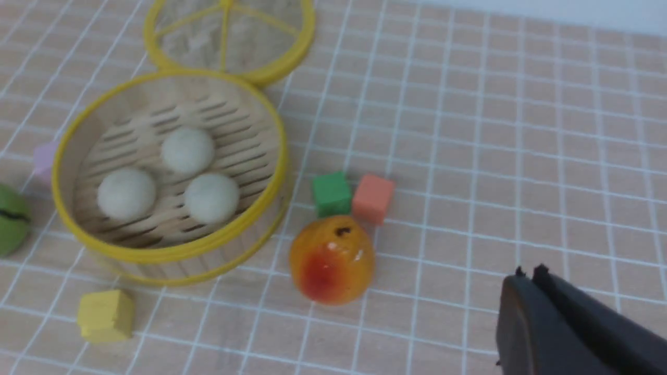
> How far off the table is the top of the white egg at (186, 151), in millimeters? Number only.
60
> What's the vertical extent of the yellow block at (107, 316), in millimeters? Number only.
37
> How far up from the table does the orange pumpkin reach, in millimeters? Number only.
87
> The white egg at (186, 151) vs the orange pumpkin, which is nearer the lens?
orange pumpkin
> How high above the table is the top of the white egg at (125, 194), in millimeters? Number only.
63
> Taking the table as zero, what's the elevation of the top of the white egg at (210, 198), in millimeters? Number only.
62
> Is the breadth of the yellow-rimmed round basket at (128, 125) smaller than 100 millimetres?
Nope.
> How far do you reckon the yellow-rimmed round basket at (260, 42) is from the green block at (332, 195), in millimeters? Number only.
255
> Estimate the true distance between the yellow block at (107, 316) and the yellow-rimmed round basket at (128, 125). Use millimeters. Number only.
223
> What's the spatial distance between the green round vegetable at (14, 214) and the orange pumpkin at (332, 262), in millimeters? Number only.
305
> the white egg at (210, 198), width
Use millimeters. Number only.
51
